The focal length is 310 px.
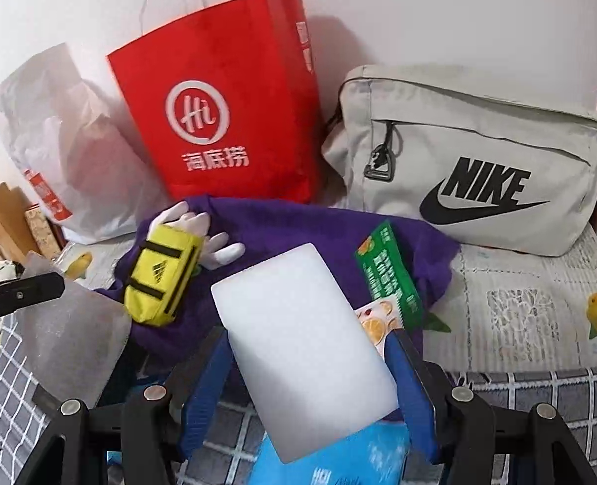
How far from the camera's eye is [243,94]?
0.292 metres

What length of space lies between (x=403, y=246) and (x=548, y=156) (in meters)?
0.192

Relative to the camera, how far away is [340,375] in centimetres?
9.8

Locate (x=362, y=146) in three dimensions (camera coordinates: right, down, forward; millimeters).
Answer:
(69, -105, 318)

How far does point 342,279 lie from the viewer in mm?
304

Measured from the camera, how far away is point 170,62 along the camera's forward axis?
277 millimetres

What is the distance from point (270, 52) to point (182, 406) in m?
0.297

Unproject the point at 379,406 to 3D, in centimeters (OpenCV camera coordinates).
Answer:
(2.8, 5.6, 9.1)

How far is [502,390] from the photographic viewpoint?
178 millimetres

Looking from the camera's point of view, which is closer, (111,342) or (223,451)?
(111,342)

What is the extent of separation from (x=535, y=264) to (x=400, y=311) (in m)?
0.193

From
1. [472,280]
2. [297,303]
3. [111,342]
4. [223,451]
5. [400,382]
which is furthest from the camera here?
[472,280]

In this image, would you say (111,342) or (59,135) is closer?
(111,342)

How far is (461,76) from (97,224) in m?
0.523

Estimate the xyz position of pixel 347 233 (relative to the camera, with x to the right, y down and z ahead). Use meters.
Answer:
(0.054, -0.010, 0.330)

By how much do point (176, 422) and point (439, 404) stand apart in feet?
0.227

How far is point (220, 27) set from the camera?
0.241 meters

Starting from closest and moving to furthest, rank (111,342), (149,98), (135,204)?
(111,342)
(149,98)
(135,204)

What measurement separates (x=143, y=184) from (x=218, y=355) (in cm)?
40.4

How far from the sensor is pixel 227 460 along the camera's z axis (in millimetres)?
194

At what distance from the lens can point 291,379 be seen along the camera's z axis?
0.099m

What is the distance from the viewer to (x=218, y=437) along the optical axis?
209 millimetres

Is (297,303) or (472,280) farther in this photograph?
(472,280)
